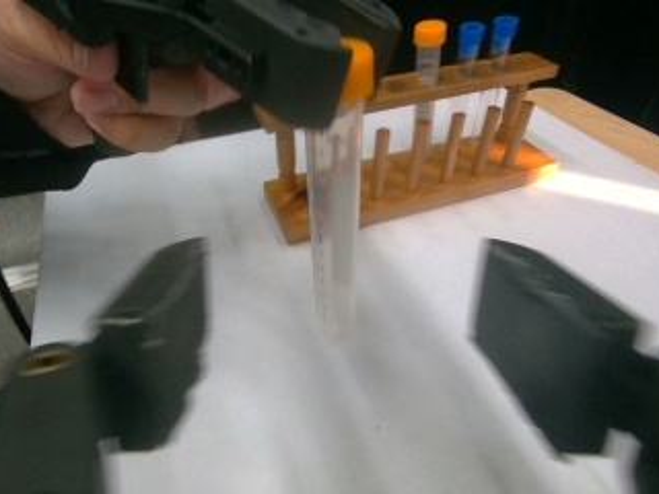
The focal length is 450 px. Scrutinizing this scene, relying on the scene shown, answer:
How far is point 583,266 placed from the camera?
0.316 metres

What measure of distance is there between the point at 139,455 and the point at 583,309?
21.6 cm

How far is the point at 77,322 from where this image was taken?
27.7 cm

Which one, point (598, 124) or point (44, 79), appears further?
point (598, 124)

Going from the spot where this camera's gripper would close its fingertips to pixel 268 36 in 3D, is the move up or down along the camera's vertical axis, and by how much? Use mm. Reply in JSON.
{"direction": "up", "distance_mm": 53}

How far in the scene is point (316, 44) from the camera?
95mm

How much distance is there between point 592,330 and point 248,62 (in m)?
0.085

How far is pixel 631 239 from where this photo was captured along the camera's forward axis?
0.336m

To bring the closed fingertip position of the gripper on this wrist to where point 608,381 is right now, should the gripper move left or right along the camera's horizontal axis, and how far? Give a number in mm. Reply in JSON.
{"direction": "right", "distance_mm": 40}

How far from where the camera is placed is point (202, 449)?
8.57 inches

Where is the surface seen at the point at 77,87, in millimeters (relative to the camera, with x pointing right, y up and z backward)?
(-95, 60, -161)

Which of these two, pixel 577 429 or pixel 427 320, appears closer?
pixel 577 429

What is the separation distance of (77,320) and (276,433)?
0.154m

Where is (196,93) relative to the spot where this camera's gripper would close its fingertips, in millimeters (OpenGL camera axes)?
(-53, 67, -60)

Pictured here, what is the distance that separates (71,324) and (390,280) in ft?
0.691

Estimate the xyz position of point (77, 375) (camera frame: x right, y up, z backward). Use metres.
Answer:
(-0.036, -0.018, -0.060)

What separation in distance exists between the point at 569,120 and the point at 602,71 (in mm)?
1021

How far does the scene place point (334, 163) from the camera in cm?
12.4

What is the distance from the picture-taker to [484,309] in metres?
0.095

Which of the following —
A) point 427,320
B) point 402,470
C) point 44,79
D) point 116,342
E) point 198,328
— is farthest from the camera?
point 427,320

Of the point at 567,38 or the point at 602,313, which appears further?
the point at 567,38

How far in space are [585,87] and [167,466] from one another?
1.545 metres

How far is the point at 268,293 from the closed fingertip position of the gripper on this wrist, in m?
0.190

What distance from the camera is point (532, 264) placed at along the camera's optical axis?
3.45 inches

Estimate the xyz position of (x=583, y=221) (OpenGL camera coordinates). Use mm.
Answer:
(192, 20, -353)

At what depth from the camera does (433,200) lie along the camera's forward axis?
357mm

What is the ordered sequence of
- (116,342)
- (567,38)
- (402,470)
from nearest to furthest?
(116,342), (402,470), (567,38)
